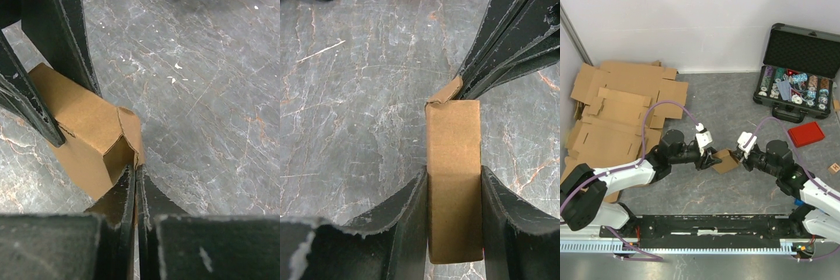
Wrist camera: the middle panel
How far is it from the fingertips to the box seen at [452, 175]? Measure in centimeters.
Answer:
2.2
